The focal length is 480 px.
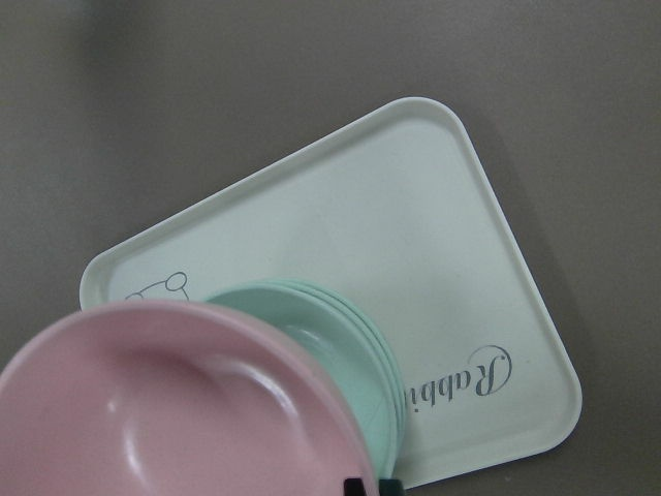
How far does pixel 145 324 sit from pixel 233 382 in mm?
46

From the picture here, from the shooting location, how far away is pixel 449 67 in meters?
0.292

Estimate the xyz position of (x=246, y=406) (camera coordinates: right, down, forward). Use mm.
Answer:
(-38, 70, 210)

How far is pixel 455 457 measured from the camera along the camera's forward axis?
0.938 feet

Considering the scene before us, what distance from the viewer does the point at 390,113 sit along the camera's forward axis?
299 mm

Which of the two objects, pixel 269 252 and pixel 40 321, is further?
pixel 40 321

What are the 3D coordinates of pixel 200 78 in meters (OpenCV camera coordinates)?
(-0.094, -0.122, 0.345)

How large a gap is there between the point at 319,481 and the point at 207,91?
26.8cm

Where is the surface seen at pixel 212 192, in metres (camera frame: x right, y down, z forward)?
(-0.086, -0.039, 0.343)

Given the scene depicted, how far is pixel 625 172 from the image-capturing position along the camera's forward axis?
26.4 cm

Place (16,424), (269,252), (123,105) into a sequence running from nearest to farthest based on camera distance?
(16,424) < (269,252) < (123,105)

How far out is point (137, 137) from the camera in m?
0.362

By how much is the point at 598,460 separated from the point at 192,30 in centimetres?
38.2

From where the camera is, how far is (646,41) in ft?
0.853

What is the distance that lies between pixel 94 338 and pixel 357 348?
0.148 metres

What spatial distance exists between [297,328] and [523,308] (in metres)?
0.136

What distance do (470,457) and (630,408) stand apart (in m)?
0.092

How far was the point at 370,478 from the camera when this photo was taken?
0.169 meters

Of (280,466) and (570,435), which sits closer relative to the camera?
(280,466)

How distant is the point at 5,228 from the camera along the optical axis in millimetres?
403

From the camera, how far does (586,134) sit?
270 mm

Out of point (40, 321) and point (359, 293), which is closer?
point (359, 293)

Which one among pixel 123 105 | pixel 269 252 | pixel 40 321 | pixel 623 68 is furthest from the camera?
pixel 40 321
